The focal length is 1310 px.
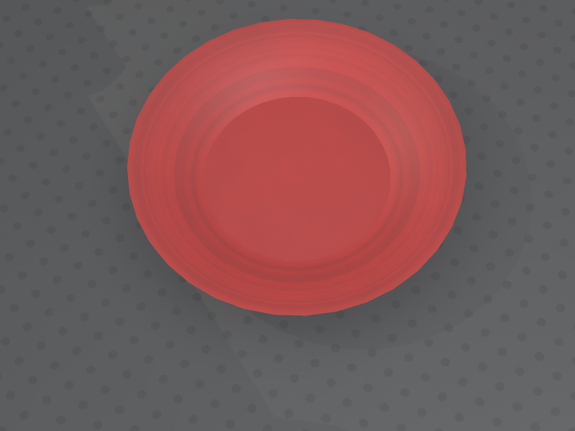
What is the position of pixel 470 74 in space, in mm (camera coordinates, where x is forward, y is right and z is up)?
(743, 104, 80)

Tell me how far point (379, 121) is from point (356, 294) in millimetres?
112

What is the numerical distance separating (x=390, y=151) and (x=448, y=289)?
0.278ft

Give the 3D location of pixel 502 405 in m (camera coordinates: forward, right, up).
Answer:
(0.655, 0.107, -0.095)

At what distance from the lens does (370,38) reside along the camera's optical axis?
72.6 cm

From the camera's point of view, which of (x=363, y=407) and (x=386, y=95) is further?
(x=386, y=95)

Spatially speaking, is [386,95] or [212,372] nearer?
[212,372]

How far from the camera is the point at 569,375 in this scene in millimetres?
661

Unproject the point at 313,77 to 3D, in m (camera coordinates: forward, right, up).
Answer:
(0.733, 0.015, 0.077)

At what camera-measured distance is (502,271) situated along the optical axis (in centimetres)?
68.7

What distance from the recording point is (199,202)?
70.2cm

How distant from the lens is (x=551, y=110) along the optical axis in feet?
2.40

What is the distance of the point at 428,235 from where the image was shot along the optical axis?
67.5 cm

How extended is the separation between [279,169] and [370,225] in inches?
2.32

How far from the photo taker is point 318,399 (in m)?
0.66

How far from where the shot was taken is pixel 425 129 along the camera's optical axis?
2.326 ft

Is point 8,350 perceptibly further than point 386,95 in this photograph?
No

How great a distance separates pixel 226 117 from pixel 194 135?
0.071 feet

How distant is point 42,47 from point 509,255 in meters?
0.29

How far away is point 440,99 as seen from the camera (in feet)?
2.32

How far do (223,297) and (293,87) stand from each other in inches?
5.52
